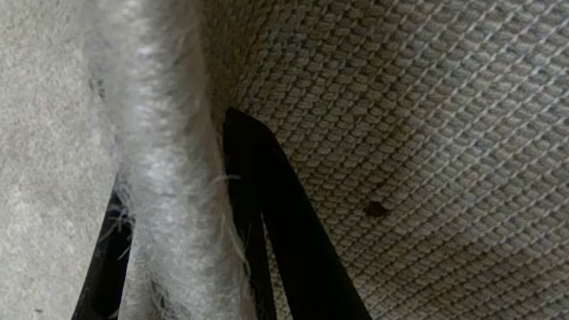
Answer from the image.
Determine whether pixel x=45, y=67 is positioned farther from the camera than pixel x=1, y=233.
nope
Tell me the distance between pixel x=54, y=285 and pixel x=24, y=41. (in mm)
~136 millimeters
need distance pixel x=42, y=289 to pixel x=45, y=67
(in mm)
~132 millimeters
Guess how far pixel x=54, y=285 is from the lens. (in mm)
~331 millimeters
